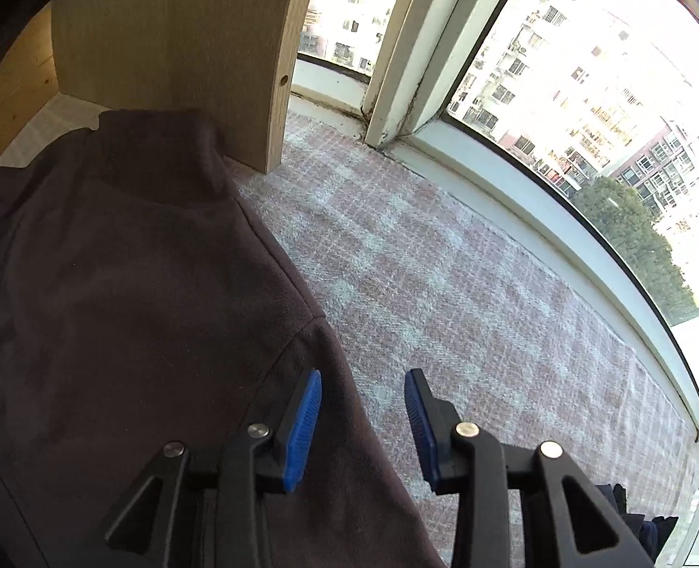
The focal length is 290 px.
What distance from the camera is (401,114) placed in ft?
0.927

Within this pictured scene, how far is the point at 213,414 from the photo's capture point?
0.129 metres

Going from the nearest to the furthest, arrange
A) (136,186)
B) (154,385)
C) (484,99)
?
(154,385), (136,186), (484,99)

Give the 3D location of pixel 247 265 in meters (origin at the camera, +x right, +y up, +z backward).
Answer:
(-0.059, 0.011, -0.162)

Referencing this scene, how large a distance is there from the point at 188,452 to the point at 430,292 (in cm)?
19.7

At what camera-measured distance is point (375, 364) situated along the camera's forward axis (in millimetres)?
192

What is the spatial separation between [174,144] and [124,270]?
0.108m

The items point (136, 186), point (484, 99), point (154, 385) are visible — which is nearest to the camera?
point (154, 385)

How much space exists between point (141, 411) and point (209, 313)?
2.85 inches

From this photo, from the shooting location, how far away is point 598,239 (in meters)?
0.280

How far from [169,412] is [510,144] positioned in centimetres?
39.2

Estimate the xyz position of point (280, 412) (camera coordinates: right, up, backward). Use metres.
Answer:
(-0.023, -0.041, -0.085)

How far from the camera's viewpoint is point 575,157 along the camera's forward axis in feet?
0.742

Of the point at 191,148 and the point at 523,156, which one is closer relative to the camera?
the point at 191,148

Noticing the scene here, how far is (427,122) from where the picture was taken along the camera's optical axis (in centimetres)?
29.2

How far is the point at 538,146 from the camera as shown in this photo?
24.8cm

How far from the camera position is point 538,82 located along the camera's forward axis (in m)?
0.188

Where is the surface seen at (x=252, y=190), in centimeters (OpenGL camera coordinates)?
(-8.5, 8.2, -23.5)

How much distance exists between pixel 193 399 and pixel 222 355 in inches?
1.19

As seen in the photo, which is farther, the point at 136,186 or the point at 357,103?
the point at 357,103

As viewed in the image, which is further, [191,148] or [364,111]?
[364,111]

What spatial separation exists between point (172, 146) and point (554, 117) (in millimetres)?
358

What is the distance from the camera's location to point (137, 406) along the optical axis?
4.79 inches
